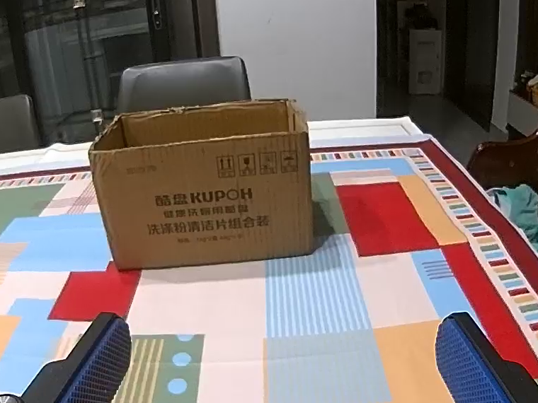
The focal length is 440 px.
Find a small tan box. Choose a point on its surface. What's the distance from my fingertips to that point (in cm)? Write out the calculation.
Where the fingertips would meet: pixel (286, 313), depth ≈ 12.9 cm
Small tan box: pixel (212, 182), depth ≈ 44.7 cm
Forward = object depth - fingertip depth = 44.7 - 12.9 = 31.8 cm
Right of the fingertips ≈ -7.4 cm
Down from the fingertips ≈ -4.7 cm
Straight-line distance = sqrt(forward^2 + right^2 + down^2) = sqrt(31.8^2 + (-7.4)^2 + (-4.7)^2) = 33.0 cm
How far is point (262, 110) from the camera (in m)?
0.566
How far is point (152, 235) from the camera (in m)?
0.470
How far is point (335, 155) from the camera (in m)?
0.771
